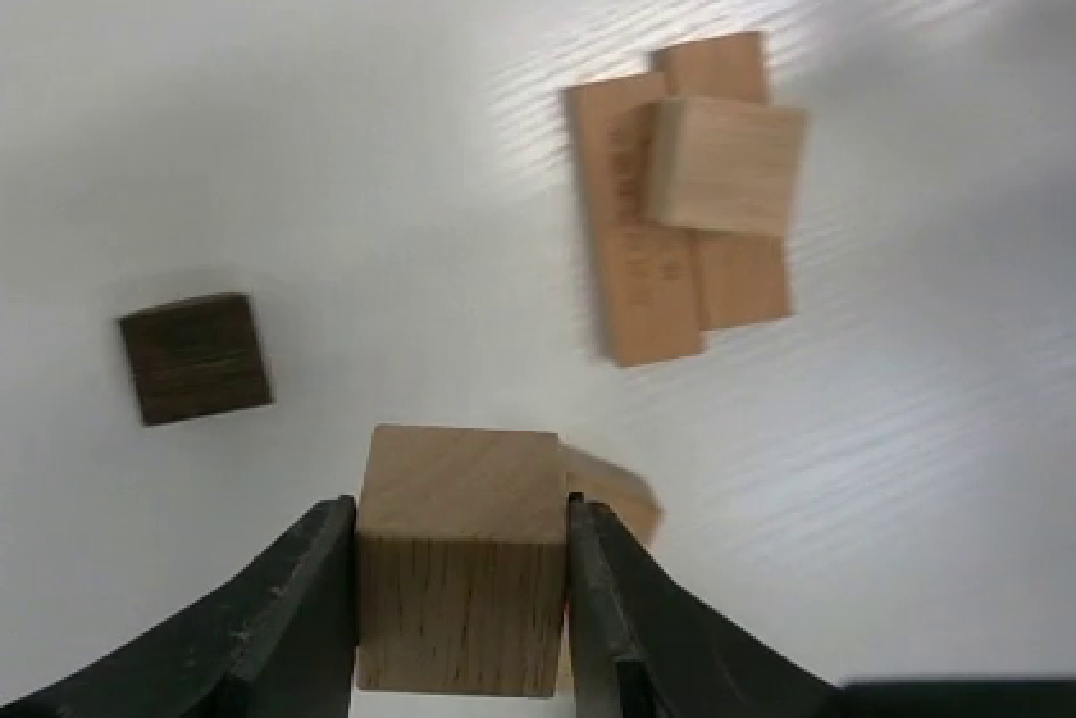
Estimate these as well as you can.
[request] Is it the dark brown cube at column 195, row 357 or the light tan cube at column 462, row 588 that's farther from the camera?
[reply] The dark brown cube.
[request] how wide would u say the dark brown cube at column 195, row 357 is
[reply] 34 mm.
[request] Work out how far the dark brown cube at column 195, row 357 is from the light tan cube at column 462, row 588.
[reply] 154 mm.
